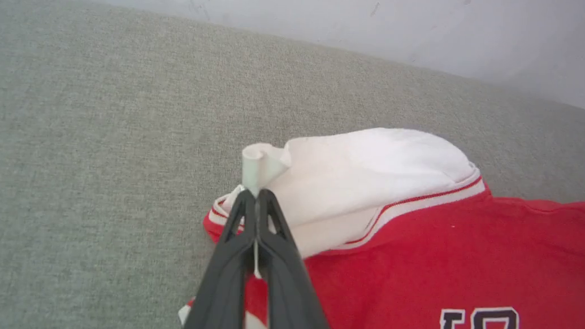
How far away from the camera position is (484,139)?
0.300 meters

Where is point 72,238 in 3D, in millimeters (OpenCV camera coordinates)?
(-121, 41, 141)

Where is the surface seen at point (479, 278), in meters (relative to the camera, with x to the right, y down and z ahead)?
(0.129, 0.079, 0.204)

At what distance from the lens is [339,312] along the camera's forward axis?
16.0 centimetres

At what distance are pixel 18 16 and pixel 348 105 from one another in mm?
319

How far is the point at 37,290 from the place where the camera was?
0.399 ft

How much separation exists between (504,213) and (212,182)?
234 mm

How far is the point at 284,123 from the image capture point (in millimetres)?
230

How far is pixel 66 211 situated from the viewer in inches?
5.80

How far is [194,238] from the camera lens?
0.161 metres

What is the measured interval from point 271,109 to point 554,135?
0.358 metres

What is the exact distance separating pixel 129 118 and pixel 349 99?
19.2 cm

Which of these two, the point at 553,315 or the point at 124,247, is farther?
the point at 553,315

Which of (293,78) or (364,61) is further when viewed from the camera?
(364,61)

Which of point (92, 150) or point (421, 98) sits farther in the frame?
point (421, 98)

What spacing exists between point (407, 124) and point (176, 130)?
20.8 cm

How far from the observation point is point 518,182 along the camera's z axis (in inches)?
10.90

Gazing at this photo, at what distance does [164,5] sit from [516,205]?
0.470 meters

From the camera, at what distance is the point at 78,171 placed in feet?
0.530

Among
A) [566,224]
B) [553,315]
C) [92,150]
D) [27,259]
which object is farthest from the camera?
[566,224]

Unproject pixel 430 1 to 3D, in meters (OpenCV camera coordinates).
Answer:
(0.198, -0.234, 0.406)

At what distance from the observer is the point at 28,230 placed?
0.136 metres

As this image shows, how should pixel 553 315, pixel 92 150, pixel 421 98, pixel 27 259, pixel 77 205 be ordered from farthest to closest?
pixel 421 98 → pixel 553 315 → pixel 92 150 → pixel 77 205 → pixel 27 259
